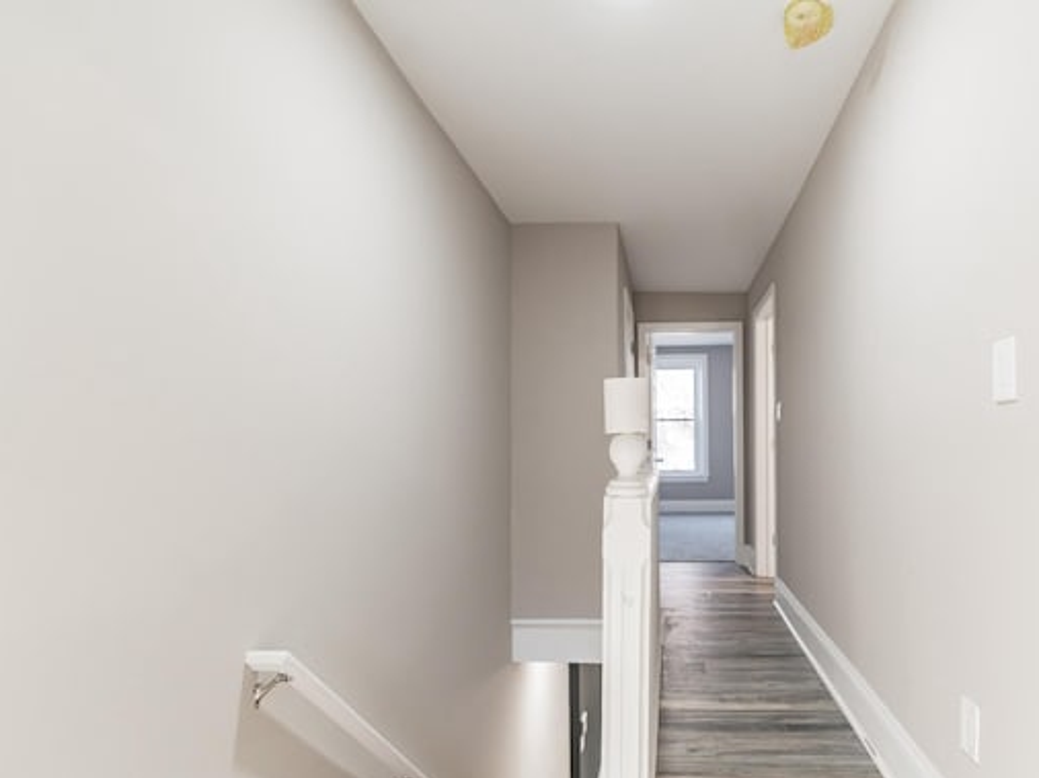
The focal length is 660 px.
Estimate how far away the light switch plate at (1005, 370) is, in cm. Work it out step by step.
Endpoints: (1004, 337), (1005, 403)
Physical span ≈ 13.9 cm
Span in the image = sqrt((1005 - 1004)^2 + (403 - 337)^2) = 66 px
Distance from the camera = focal length * physical span / span in the image = 660 * 13.9 / 66 = 139.0 cm
